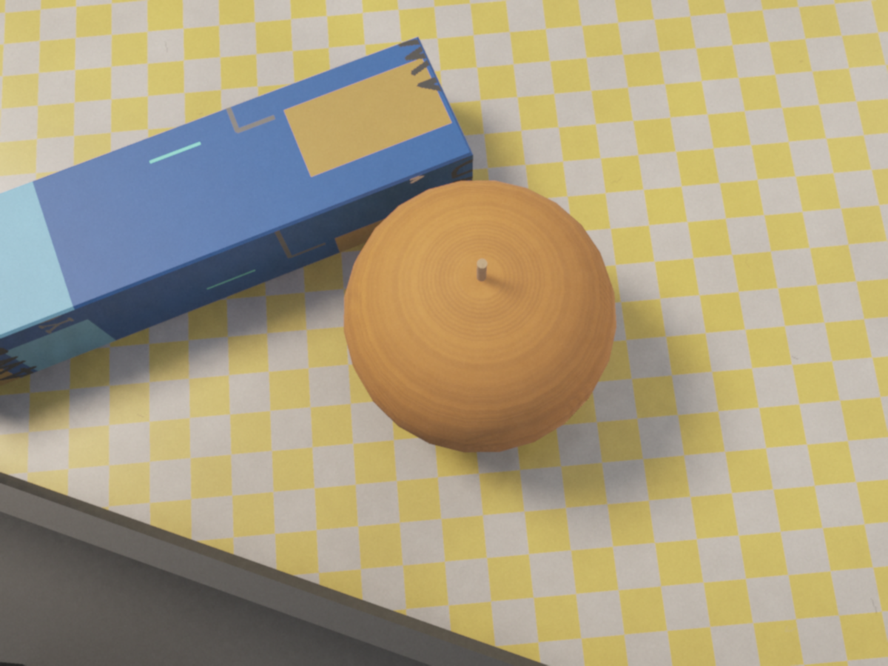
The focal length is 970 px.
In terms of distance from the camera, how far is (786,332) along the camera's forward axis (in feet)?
1.029

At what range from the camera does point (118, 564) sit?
296 mm

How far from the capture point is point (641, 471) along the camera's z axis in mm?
303

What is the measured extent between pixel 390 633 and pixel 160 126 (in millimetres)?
203

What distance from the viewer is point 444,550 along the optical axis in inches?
11.72

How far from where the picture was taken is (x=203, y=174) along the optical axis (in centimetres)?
29.2

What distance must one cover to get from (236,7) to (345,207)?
0.356 feet

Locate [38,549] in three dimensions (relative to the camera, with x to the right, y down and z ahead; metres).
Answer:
(-0.124, 0.066, 0.297)

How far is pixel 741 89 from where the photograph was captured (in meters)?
0.337

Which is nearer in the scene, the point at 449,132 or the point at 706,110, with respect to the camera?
the point at 449,132

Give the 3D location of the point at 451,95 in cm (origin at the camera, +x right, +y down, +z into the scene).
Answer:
(0.2, -8.3, 33.9)

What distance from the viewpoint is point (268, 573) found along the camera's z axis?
0.246m

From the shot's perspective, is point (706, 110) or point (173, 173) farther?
point (706, 110)

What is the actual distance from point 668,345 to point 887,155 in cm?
10.3

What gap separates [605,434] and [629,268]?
0.185ft

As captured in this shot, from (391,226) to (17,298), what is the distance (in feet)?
0.374

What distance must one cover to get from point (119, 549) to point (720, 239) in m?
0.210

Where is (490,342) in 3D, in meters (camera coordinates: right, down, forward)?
(0.012, 0.002, 0.243)

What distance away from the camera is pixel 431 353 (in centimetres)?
24.6

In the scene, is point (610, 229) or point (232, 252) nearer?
point (232, 252)

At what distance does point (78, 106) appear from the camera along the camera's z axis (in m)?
0.340
